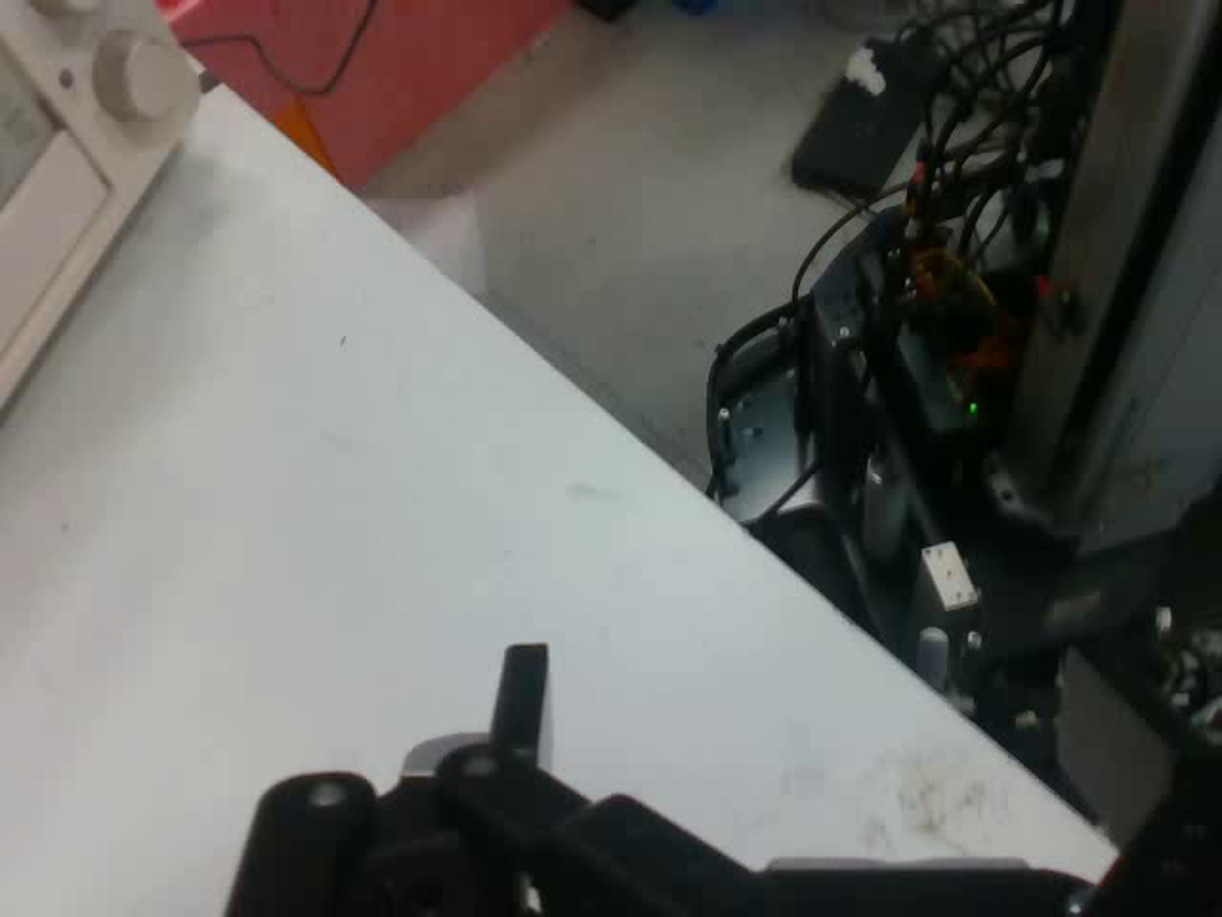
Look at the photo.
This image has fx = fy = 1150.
Input: From this photo, how wide is the knob at pixel [142, 75]?
Output: Roughly 46 millimeters.
